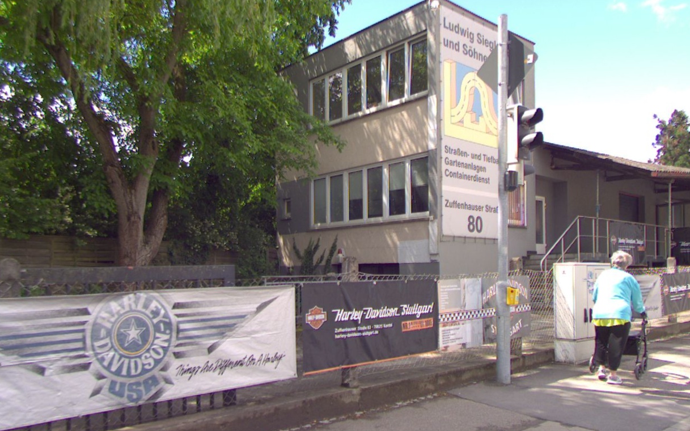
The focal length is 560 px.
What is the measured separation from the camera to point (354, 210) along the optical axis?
21.7 meters

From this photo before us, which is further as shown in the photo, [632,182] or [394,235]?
[632,182]

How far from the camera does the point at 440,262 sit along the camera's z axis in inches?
593

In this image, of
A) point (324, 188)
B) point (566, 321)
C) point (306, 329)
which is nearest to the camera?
point (306, 329)

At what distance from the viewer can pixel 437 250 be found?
49.5ft

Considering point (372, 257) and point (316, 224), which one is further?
point (316, 224)

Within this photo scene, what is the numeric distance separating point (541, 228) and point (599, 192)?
14.6ft

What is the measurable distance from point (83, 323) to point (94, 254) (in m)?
10.8

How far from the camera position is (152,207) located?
45.8 ft

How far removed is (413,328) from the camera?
605cm

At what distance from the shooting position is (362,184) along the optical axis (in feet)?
57.4

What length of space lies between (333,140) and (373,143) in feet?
7.34

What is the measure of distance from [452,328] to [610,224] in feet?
44.5

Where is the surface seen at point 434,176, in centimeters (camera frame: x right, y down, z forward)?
(235, -97, 1526)

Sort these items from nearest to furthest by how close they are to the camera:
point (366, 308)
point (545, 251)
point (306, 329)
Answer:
point (306, 329)
point (366, 308)
point (545, 251)

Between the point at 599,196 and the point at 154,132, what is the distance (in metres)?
16.2

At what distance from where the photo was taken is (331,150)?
18482 mm

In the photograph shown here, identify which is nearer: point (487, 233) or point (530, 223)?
point (487, 233)

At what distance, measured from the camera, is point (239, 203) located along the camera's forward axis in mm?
23765

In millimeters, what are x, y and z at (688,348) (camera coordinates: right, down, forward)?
(5501, 2068, 9305)

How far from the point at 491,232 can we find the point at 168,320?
13629mm

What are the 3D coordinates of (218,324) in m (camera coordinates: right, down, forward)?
(-1.02, 0.85, 4.43)

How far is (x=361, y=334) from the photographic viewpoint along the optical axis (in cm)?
550
